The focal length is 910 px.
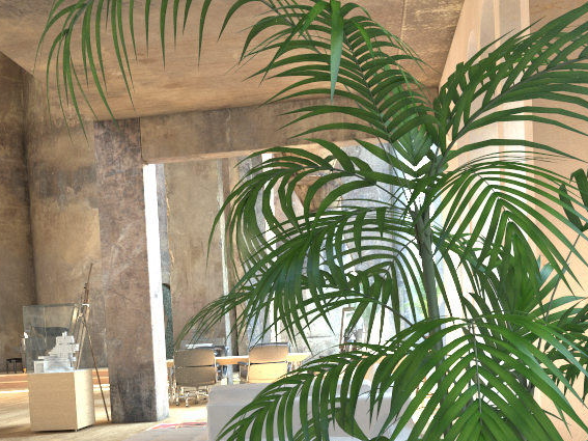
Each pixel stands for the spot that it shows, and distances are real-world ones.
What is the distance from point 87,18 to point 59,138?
24.9 meters

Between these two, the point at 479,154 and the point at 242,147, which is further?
the point at 242,147

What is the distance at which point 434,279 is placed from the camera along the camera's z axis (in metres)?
1.81

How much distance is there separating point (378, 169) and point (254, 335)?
3.89m

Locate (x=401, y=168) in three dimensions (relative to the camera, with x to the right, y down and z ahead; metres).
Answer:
(0.20, -0.09, 1.77)

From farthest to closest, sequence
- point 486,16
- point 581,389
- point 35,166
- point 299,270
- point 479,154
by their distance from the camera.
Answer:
point 35,166
point 479,154
point 486,16
point 581,389
point 299,270

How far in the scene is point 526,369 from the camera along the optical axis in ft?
4.49

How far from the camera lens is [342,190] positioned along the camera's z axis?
1871 millimetres

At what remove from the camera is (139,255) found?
38.0 feet

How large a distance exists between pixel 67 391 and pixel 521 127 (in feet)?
20.8

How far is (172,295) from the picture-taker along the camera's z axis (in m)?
18.5

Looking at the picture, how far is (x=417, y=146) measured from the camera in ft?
6.21

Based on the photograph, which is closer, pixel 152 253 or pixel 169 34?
pixel 169 34

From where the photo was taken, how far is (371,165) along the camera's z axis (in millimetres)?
17993

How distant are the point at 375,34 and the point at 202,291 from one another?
17203 millimetres

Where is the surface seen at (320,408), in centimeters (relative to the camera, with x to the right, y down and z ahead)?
(5, 32, 157)

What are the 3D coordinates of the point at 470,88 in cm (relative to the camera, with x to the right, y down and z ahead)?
(31, -23, 177)

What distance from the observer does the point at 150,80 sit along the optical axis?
403 inches

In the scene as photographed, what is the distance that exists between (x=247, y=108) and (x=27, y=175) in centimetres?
1764

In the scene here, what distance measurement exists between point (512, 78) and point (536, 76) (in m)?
0.04

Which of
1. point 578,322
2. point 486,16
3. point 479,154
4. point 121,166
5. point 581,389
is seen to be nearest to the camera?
point 578,322

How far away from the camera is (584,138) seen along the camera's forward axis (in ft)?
17.7

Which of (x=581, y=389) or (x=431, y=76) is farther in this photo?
(x=431, y=76)
